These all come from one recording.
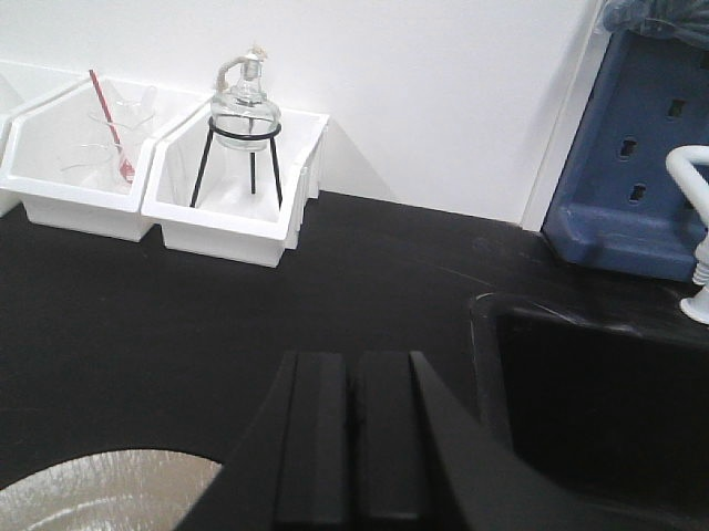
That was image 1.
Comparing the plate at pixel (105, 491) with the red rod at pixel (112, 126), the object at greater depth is the red rod.
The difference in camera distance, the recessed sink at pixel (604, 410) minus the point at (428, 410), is 55.5 centimeters.
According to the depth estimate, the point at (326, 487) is 7.5 centimeters from the camera.
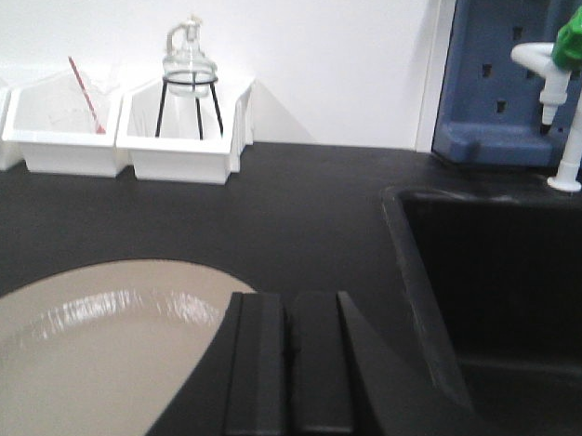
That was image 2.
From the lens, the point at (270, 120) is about 82.2 centimeters away.
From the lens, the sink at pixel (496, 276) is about 67.3 centimeters away.
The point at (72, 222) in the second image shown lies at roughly 53.5 centimeters from the camera.
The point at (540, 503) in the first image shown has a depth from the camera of 6.8 centimeters.
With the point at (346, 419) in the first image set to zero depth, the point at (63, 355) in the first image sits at 38.0 centimeters.
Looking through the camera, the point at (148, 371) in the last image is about 30.1 centimeters away.
